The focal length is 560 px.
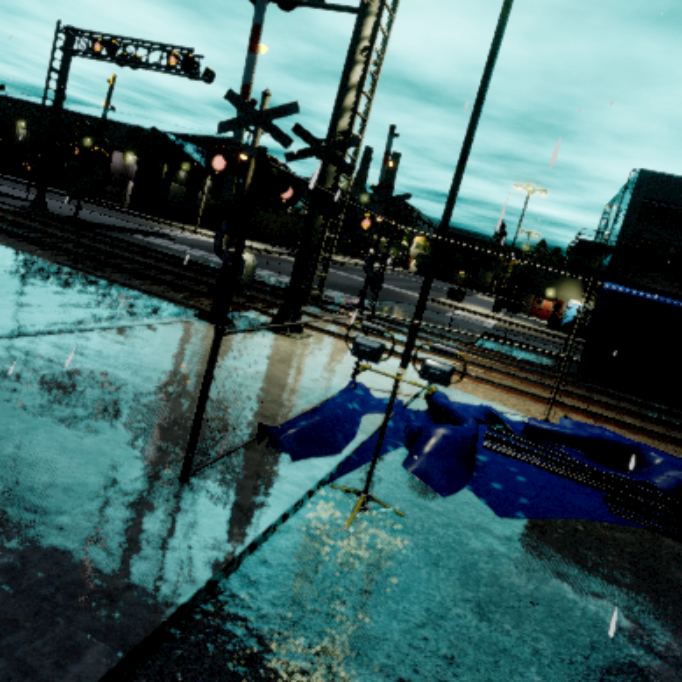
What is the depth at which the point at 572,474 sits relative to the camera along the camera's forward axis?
8.63m

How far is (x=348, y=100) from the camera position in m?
12.6

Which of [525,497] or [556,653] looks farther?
[525,497]

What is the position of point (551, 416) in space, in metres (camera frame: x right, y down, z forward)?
(4.74, 1.68, 12.73)

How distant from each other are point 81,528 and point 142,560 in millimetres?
558

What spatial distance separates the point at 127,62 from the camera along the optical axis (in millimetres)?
26286

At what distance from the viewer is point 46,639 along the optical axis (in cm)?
316

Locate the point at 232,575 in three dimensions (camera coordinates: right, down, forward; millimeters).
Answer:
(-829, 1784, 4358)

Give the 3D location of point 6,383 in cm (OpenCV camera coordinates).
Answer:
(-378, 47, 636)

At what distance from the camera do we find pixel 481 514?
22.0ft

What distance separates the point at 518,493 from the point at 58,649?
5855 mm

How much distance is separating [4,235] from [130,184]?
138 feet

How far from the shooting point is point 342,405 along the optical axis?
8260 millimetres

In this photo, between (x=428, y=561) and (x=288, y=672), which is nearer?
(x=288, y=672)

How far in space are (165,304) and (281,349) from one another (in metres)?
4.55

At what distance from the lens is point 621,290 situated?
1103 cm

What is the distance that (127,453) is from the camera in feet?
18.1

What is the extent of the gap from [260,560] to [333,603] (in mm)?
704

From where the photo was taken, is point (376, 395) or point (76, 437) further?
point (376, 395)

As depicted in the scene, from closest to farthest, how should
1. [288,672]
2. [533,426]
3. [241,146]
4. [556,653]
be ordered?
[288,672]
[556,653]
[533,426]
[241,146]

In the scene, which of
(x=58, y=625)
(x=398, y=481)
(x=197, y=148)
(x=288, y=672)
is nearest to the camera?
(x=58, y=625)

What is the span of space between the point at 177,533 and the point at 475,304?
164ft

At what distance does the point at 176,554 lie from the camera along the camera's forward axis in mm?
4183
